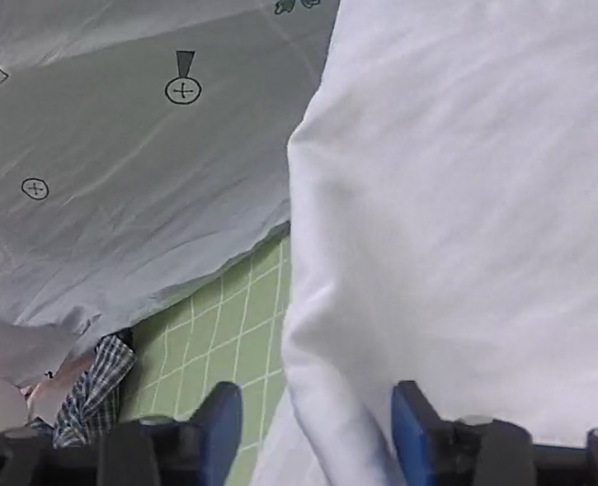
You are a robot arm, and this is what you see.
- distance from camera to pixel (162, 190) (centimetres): 53
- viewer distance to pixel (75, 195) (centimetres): 55
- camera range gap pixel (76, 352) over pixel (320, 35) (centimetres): 19
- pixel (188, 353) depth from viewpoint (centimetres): 50
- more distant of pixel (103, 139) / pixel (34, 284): pixel (34, 284)
